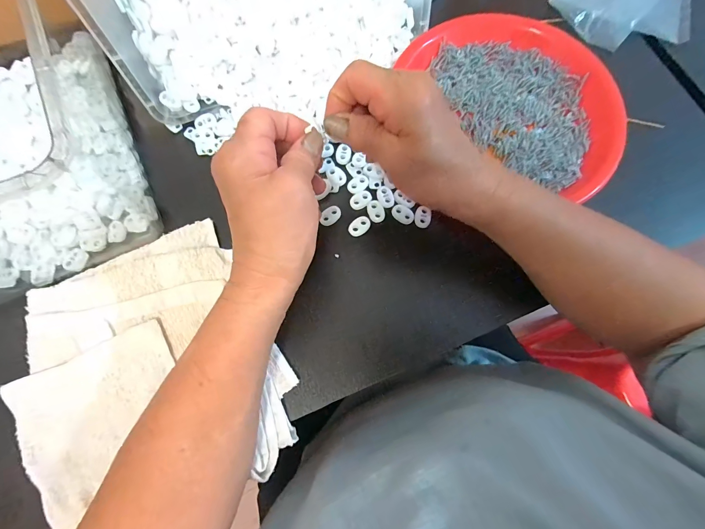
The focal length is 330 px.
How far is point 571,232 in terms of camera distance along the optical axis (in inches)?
9.14

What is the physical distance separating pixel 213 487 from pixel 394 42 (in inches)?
16.76

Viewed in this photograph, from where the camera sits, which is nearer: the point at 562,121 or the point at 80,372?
the point at 80,372

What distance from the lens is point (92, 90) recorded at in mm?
336

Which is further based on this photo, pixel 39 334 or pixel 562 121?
pixel 562 121

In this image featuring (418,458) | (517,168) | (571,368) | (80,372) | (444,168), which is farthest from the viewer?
(571,368)

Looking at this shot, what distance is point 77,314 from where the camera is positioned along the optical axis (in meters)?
0.276

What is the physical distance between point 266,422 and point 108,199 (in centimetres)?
25.9

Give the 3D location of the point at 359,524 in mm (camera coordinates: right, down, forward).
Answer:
(4, 164, 205)

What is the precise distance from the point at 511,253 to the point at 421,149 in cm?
11.5

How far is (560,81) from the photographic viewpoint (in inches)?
13.64

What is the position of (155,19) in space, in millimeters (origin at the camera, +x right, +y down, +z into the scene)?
(-185, -231, 307)

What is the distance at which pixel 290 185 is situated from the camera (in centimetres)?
19.1

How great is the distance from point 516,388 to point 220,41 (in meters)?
0.422

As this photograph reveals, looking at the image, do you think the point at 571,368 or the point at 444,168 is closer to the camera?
the point at 444,168

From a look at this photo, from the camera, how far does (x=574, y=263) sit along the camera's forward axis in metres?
0.240

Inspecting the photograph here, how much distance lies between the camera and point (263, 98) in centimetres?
33.3

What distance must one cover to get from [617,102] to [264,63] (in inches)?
13.84

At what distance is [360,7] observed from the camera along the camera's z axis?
33.7cm

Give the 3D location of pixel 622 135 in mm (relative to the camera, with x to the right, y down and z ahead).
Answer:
(256, -122, 310)

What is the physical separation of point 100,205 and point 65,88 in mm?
142

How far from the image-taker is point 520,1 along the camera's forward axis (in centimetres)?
42.6

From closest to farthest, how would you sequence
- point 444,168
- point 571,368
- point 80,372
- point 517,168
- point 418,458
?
point 444,168 → point 418,458 → point 80,372 → point 517,168 → point 571,368
